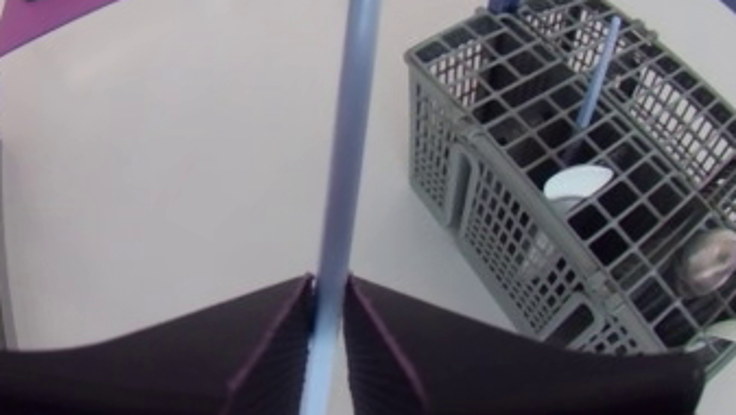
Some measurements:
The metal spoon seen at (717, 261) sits 15.7 cm from the camera.
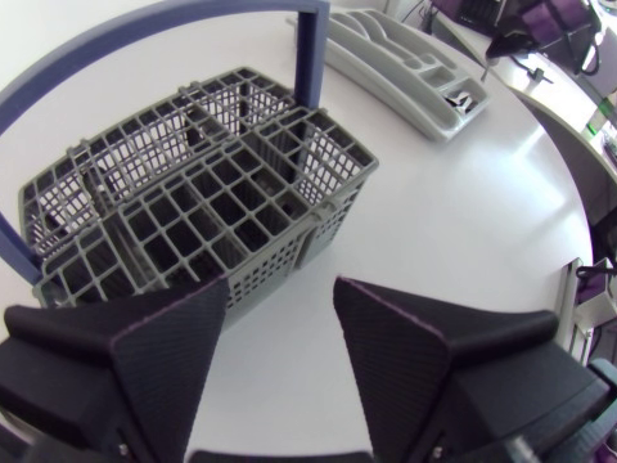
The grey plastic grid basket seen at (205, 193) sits 16.3 cm from the camera.
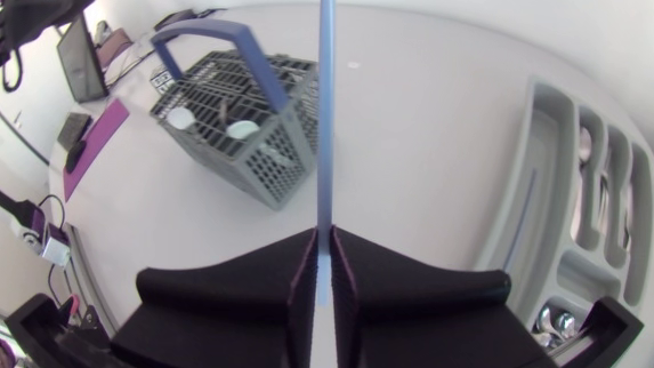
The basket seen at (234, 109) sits 25.5 cm from the camera.
